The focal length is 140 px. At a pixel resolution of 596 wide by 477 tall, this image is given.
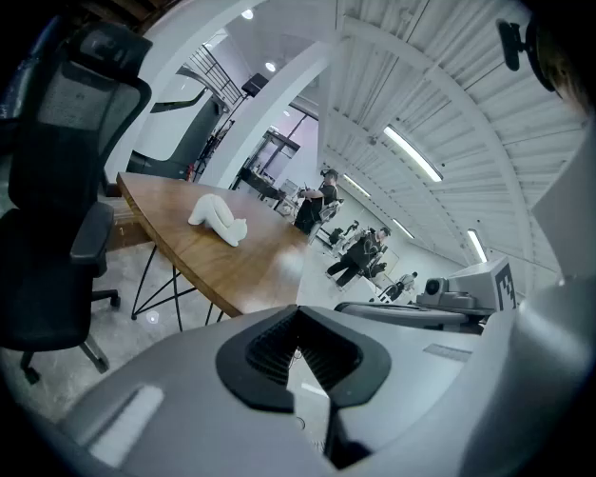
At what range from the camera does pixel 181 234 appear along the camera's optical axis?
0.855 ft

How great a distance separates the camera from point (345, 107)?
2077 mm

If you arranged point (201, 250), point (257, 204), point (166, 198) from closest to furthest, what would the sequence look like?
1. point (201, 250)
2. point (166, 198)
3. point (257, 204)

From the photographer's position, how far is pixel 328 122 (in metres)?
2.77

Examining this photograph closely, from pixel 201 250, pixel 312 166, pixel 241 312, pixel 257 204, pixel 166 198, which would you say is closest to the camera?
pixel 241 312

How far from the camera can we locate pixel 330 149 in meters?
4.28

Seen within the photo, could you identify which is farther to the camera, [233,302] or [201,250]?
[201,250]

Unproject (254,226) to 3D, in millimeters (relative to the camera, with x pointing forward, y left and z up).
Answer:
(591, 185, 52)

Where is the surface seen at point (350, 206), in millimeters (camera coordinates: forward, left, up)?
(4813, -1837, 1137)

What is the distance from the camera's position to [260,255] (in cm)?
42.7

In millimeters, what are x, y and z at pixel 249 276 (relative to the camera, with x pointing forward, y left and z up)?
(314, 111, -88)

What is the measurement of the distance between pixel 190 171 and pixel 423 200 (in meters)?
4.68

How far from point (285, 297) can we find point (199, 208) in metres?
0.31

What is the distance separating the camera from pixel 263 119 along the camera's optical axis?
1.11 m

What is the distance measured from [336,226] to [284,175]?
10.261 ft

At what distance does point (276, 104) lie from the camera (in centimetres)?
106.8

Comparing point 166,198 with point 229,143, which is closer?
point 166,198

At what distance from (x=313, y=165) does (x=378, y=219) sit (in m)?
3.47

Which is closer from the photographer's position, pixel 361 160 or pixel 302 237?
pixel 302 237

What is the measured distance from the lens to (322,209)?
6.548 feet

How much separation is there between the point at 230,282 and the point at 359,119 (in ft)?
10.87

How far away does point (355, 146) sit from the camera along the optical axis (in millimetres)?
3130

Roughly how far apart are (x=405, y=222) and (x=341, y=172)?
9.083 feet
